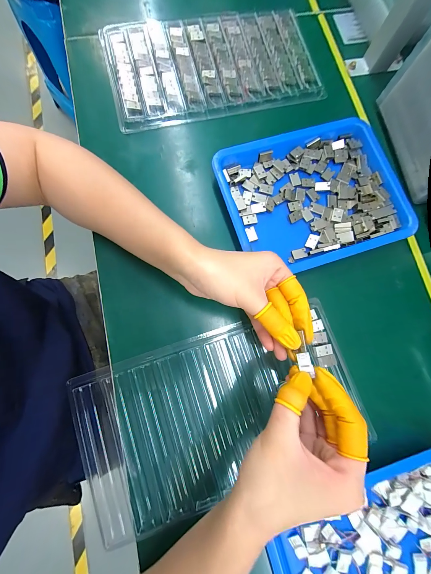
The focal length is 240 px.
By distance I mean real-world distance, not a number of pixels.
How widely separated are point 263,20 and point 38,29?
3.163 ft

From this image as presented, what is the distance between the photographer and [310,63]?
348 mm

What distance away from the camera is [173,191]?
30.8 centimetres

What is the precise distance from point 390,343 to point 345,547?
0.723 ft

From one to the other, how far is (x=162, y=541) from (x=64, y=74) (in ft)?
4.799

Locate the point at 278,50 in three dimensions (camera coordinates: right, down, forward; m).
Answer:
(0.091, -0.345, 0.347)

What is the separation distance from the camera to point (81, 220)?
0.865 feet

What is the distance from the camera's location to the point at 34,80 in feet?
4.177

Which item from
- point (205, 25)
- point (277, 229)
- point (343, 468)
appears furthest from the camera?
point (205, 25)

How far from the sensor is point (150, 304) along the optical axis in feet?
0.903

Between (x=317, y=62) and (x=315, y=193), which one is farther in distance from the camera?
(x=317, y=62)

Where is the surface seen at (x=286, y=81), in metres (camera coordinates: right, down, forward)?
(0.102, -0.296, 0.342)

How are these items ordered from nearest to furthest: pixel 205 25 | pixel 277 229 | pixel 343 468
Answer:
1. pixel 343 468
2. pixel 277 229
3. pixel 205 25

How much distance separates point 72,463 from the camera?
1.124ft

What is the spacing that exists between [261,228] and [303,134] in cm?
13.6

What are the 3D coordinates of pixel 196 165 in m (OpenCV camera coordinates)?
(-0.025, -0.161, 0.313)

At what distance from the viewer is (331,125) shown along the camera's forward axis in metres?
0.309

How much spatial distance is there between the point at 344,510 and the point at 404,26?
20.61 inches

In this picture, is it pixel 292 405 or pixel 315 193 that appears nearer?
pixel 292 405

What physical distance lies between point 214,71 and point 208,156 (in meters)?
0.130

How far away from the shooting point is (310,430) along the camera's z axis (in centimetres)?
20.5

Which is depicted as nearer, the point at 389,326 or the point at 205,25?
the point at 389,326

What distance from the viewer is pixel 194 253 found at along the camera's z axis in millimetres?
209
